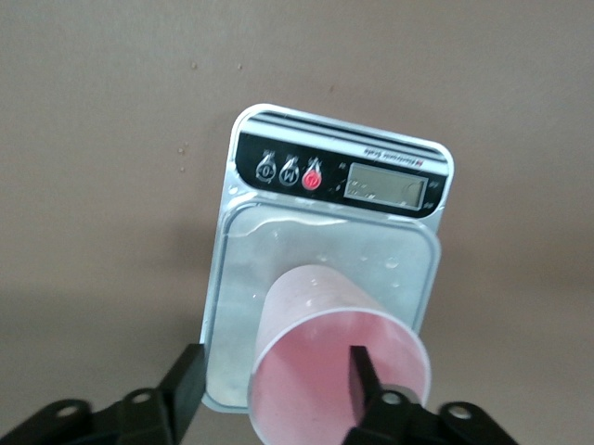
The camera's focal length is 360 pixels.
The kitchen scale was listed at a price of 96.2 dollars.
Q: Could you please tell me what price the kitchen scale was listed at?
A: The kitchen scale was listed at 96.2 dollars.
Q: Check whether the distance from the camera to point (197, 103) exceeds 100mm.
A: Yes.
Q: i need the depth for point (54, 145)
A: 213mm.
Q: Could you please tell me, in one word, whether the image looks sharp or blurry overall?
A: Blurry
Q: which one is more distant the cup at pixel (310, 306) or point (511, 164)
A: Point (511, 164).
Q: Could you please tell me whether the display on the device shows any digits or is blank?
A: The display appears to be blank.
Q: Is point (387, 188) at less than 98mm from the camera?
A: No.
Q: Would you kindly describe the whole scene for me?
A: A pink cup is held between two black gripper fingers above a silver digital scale with a black control panel. The scale rests on a plain brownish surface, and there are a few water droplets on the scale and around it.
